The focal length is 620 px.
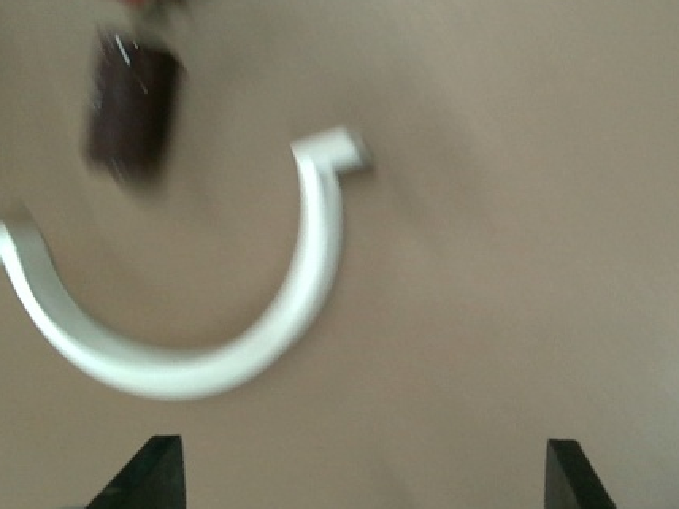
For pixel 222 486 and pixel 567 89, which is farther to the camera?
pixel 222 486

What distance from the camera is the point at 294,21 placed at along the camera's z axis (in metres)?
0.281

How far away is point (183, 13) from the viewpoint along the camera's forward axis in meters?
0.294

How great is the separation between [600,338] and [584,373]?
0.057 feet

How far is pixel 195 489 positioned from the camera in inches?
12.78

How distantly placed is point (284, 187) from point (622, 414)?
0.608 feet

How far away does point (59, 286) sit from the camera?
327mm

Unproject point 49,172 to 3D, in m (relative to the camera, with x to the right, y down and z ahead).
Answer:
(-0.145, -0.042, 0.324)

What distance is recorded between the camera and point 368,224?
0.929 ft

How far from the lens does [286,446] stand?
308mm

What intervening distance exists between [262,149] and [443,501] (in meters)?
0.187

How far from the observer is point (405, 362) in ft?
0.941

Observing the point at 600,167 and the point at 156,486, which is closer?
the point at 156,486

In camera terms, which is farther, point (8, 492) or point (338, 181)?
point (8, 492)

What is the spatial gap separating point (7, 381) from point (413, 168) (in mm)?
244

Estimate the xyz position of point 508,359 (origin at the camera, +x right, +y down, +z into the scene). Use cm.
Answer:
(7.7, 4.8, 27.4)

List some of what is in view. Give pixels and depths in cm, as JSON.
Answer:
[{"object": "white curved clip", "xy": [189, 375], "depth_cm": 29.3}, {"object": "brown cylinder", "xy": [130, 114], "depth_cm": 28.6}]

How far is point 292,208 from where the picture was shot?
0.957ft
